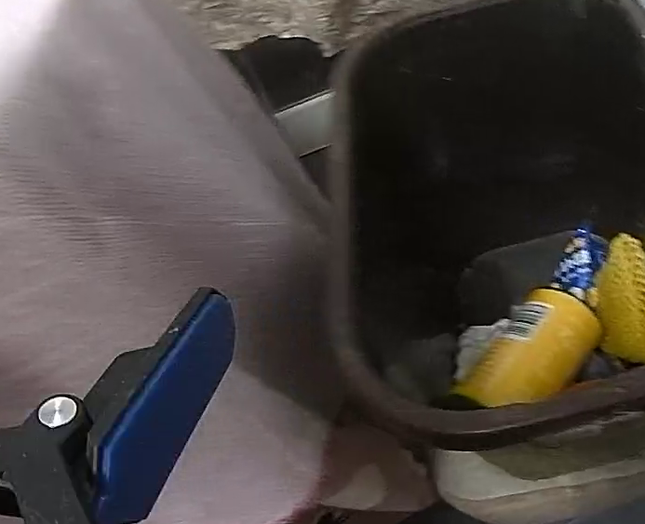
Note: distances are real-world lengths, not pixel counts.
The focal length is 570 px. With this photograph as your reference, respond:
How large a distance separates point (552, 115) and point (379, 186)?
169 mm

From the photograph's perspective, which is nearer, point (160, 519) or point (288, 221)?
point (160, 519)

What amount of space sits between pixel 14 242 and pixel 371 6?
2.561 feet

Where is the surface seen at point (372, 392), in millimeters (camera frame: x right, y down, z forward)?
(19, 56, 242)

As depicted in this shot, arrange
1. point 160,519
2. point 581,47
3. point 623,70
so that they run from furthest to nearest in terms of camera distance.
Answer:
point 581,47, point 623,70, point 160,519

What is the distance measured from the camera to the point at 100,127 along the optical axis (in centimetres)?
21.3

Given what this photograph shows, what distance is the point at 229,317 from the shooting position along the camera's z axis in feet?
0.401

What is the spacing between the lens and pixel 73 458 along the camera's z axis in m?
0.077

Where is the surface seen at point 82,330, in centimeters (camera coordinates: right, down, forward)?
(-7.5, 2.4, 16.7)

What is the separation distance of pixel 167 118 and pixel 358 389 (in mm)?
149

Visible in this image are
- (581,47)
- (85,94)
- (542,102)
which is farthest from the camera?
(542,102)

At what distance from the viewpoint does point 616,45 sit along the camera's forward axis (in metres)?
0.319

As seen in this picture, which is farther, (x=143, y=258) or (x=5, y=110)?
(x=143, y=258)

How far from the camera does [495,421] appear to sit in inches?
8.37

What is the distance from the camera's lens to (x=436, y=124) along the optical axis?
0.441 meters

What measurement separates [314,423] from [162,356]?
0.721 feet

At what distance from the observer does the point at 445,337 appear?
48.1 cm

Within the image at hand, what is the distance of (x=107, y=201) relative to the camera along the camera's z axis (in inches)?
8.21

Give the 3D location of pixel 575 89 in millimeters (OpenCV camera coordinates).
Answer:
(193, -129, 393)

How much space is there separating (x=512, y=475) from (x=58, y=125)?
1.473 ft

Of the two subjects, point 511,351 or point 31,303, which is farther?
point 511,351

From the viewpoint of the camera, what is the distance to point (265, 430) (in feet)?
0.819

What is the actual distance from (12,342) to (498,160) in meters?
0.424
